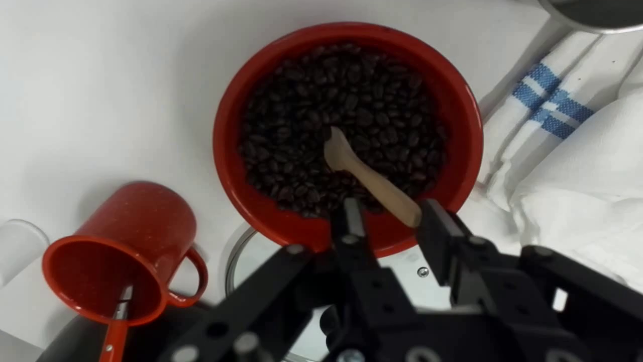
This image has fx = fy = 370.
the depth at the spot at 603,240 (mm)? ~291 mm
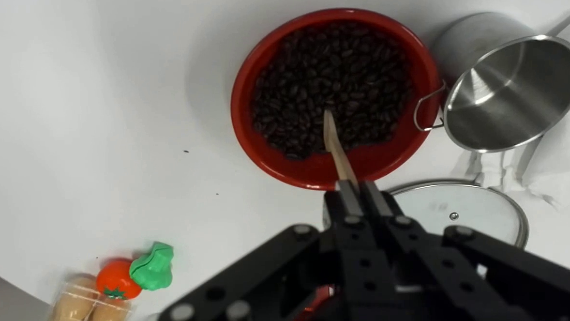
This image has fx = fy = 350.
the depth at the spot at 366,259 (mm)? ~99 mm
